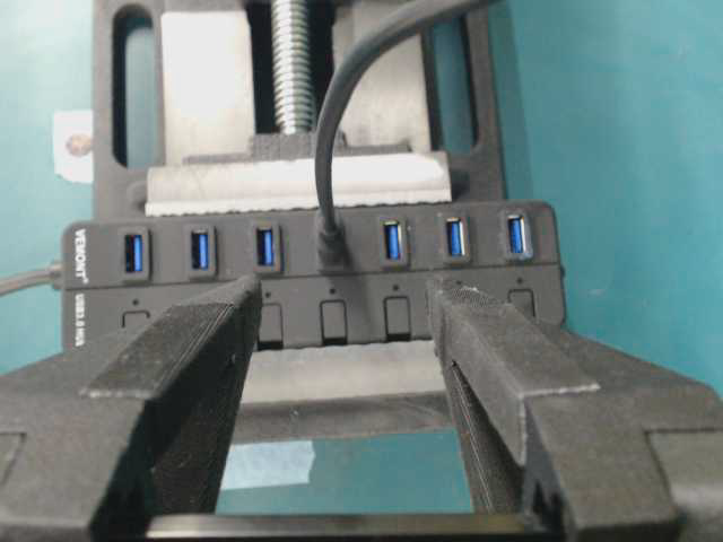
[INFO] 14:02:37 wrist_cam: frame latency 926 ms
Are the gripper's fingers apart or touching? Apart
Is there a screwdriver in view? No, there is no screwdriver in view.
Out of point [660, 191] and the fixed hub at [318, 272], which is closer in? Closer: the fixed hub at [318, 272]
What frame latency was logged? The logged frame latency was 926 ms.
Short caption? USB hub held in a vise
